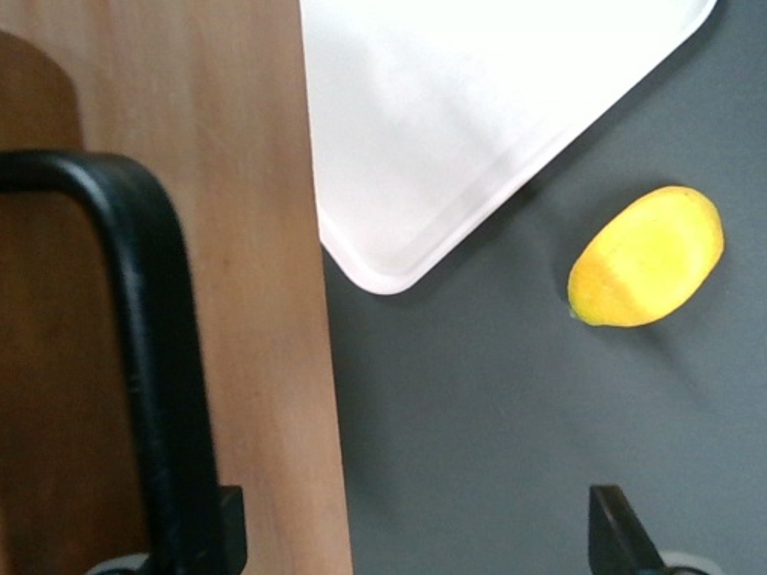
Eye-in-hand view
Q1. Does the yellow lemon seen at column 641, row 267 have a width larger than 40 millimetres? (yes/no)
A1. yes

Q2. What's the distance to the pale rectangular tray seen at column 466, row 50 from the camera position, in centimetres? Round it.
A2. 33 centimetres

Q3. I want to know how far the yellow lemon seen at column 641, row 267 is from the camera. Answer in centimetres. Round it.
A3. 29 centimetres

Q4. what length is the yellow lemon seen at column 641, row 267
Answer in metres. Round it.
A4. 0.08 metres

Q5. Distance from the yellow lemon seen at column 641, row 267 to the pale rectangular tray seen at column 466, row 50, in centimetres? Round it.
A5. 16 centimetres

